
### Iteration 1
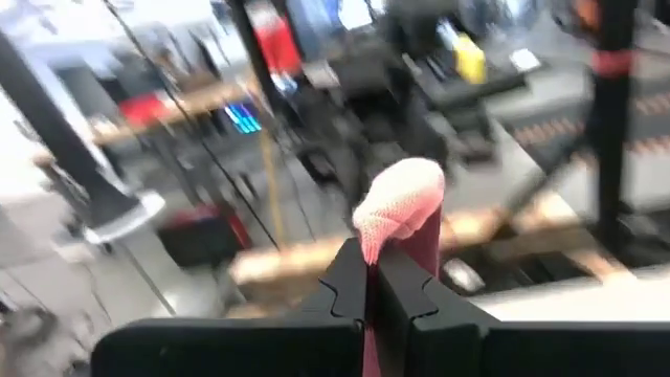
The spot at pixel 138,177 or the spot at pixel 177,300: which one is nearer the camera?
spot at pixel 177,300

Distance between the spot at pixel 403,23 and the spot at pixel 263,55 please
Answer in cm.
74

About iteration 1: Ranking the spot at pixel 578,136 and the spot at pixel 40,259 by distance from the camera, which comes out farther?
spot at pixel 40,259


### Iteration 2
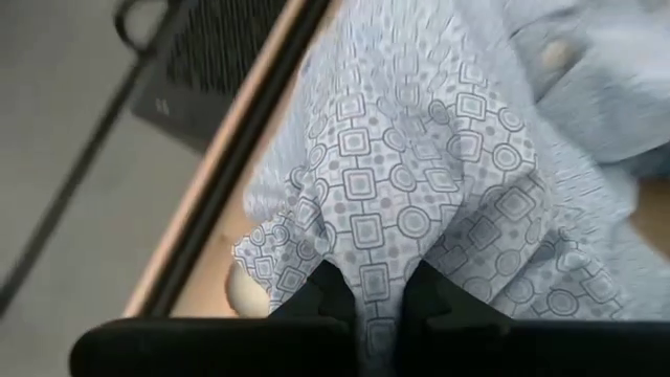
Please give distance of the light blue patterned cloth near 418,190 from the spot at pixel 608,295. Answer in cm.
11

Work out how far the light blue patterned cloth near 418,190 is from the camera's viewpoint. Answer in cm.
9

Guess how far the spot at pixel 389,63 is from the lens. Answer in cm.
11

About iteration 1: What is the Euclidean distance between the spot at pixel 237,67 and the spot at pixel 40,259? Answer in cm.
283


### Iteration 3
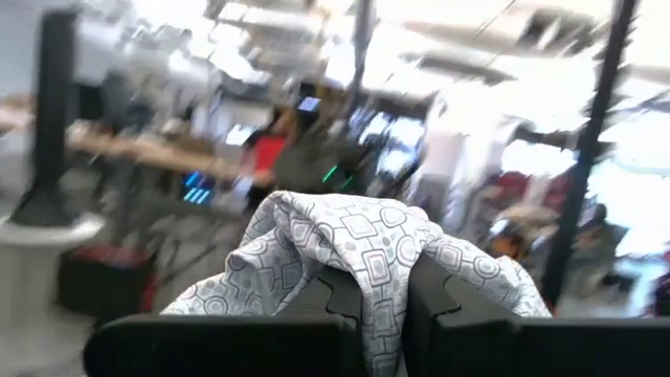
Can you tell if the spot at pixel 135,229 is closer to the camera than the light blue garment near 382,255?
nope

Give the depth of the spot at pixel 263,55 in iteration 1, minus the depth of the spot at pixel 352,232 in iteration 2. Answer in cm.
87


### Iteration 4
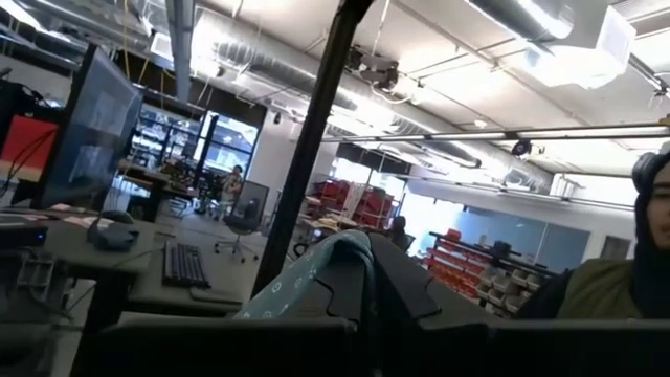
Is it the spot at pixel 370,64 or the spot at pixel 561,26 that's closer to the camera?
spot at pixel 561,26

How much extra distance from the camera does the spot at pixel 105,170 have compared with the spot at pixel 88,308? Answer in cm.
27

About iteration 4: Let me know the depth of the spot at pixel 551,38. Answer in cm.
197


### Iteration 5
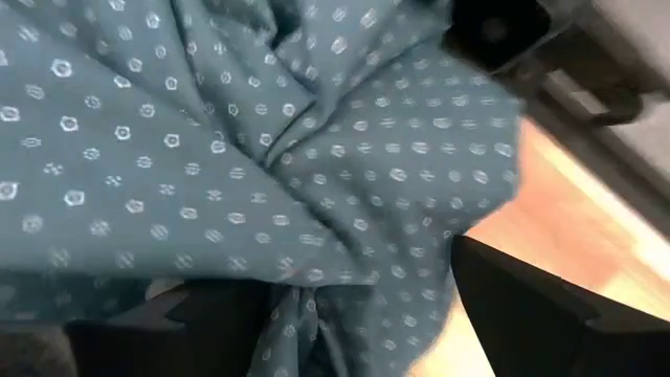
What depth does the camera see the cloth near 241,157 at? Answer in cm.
9

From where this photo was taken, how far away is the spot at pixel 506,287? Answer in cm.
8


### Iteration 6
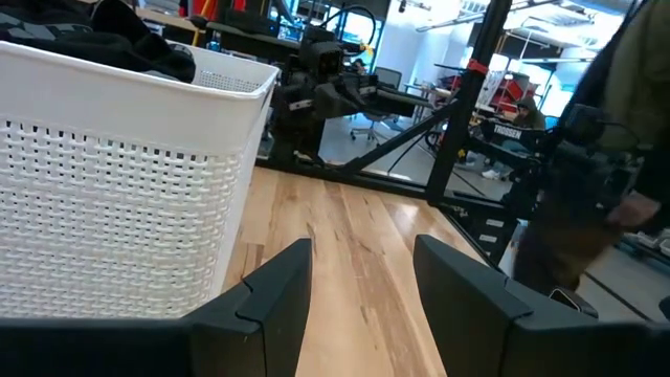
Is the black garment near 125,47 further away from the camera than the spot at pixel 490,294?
yep

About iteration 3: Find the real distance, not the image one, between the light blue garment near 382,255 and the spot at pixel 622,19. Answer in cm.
80

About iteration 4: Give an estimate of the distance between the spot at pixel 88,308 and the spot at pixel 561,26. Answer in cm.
249

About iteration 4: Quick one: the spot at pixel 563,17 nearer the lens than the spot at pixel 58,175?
nope

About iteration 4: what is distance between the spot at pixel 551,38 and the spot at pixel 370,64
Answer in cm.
202

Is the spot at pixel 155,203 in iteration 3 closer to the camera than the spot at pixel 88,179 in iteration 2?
nope

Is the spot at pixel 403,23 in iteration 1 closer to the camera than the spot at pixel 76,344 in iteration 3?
yep

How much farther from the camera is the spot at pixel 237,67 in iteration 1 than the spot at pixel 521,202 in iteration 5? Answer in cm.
255

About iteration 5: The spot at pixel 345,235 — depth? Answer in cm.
10

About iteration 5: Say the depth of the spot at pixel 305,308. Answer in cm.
9

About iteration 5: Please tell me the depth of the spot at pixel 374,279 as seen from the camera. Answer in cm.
10

